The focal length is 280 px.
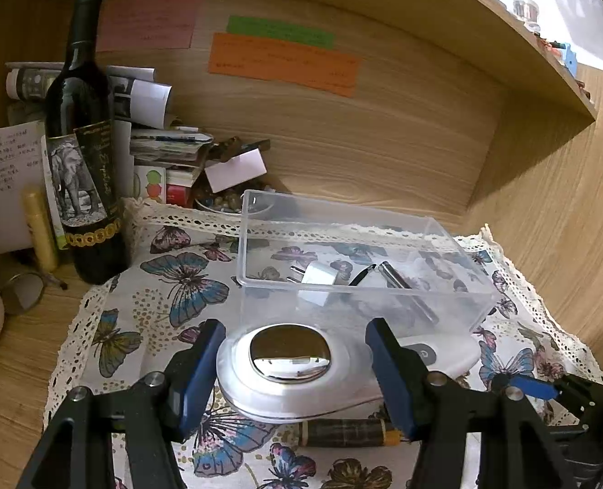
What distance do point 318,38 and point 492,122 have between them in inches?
14.43

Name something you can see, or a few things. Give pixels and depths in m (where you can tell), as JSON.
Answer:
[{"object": "butterfly cloth", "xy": [151, 323], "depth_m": 0.212}, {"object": "dark cylinder", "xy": [347, 432], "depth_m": 0.161}, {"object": "white oval scale", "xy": [297, 373], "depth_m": 0.089}, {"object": "clear plastic box", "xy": [456, 250]}, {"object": "wine bottle", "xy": [83, 141], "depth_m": 0.164}, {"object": "white plug adapter", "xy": [319, 273], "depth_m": 0.273}]

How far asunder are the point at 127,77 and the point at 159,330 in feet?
0.787

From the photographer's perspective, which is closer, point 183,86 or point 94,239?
point 94,239

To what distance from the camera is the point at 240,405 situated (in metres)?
0.082

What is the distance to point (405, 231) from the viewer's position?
0.388m

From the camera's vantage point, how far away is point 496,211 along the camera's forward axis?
43.8 cm

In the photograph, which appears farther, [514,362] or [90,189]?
[514,362]

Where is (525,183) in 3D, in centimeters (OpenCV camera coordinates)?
(39.4, -11.1, 36.7)

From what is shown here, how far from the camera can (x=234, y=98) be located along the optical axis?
0.341m

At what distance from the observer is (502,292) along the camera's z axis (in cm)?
38.0

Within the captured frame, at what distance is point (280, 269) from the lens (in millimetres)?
317

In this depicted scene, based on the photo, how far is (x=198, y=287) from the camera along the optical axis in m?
0.255

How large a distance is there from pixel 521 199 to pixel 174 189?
538 mm

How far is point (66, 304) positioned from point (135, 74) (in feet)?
0.772

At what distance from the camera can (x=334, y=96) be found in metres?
0.365

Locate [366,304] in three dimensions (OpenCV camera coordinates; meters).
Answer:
(0.051, 0.047, 0.210)
